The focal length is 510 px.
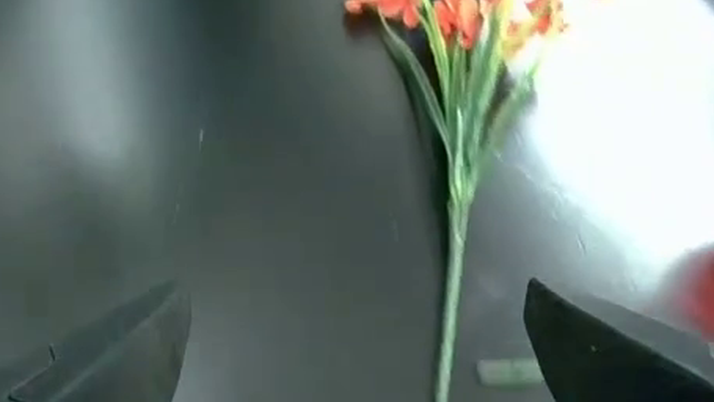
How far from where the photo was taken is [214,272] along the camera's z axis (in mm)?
248

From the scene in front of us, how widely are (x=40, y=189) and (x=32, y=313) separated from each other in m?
0.07

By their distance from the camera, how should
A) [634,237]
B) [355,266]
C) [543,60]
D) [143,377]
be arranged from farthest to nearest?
[543,60] > [634,237] > [355,266] > [143,377]

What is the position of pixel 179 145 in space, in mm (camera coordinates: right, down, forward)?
(-101, -32, 284)

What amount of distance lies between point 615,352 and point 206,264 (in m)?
0.20

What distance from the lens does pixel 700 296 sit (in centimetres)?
29.4

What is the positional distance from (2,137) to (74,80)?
0.05m

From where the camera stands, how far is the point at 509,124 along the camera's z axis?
337mm

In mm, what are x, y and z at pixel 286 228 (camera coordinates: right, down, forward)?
(-38, 15, 269)

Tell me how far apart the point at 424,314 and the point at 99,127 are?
0.21 metres

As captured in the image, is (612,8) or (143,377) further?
(612,8)

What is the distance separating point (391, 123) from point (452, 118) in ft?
0.12

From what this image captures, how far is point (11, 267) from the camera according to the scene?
231 millimetres

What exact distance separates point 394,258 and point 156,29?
0.22m

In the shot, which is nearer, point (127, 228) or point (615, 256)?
point (127, 228)

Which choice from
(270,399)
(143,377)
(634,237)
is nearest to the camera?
(143,377)

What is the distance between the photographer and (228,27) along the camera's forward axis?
13.36 inches

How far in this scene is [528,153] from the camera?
12.86 inches

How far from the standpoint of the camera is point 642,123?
0.36 metres

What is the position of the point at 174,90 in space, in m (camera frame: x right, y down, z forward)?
(-0.111, -0.067, 0.304)

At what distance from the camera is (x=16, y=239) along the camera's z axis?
0.781ft

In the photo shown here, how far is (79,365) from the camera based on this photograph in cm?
6.4

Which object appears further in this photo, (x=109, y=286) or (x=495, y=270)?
(x=495, y=270)
